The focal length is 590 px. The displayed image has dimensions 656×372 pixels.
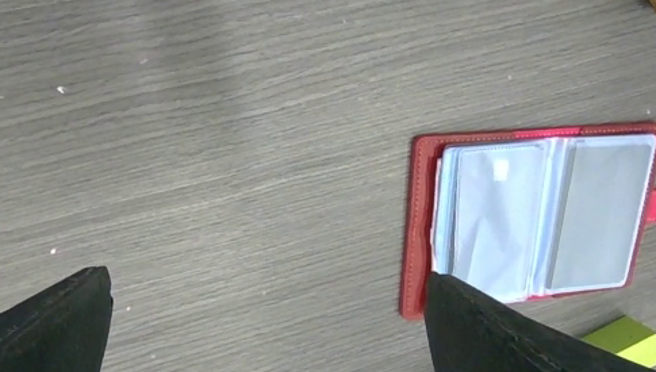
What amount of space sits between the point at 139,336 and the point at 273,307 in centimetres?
7.0

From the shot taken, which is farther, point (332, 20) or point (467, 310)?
point (332, 20)

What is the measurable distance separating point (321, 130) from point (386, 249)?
7.7 cm

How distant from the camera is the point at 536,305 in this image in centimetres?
36.8

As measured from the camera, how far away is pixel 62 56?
9.23 inches

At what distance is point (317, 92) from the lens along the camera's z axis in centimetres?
27.9

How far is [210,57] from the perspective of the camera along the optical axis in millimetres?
256

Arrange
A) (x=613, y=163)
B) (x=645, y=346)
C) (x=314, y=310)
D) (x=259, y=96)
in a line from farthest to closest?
(x=645, y=346)
(x=613, y=163)
(x=314, y=310)
(x=259, y=96)

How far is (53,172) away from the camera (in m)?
0.245

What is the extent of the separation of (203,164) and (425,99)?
4.55 inches

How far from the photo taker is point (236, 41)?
0.848ft

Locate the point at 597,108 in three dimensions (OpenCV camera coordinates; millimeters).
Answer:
(148, -42, 340)

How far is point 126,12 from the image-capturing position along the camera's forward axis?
0.239 meters

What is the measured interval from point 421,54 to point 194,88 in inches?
4.41

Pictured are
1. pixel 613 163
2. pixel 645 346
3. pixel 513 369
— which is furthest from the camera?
pixel 645 346

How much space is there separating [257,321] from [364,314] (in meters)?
0.061

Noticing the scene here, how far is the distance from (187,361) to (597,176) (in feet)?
0.816

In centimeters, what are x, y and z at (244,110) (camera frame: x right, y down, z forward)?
(-3.9, -3.5, 26.8)

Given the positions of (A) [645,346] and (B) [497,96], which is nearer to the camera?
(B) [497,96]

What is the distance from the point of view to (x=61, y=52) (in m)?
0.234

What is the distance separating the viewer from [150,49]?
0.808 feet

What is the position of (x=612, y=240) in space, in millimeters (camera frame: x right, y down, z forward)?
(167, 33, 361)

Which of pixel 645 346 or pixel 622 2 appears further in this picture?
pixel 645 346
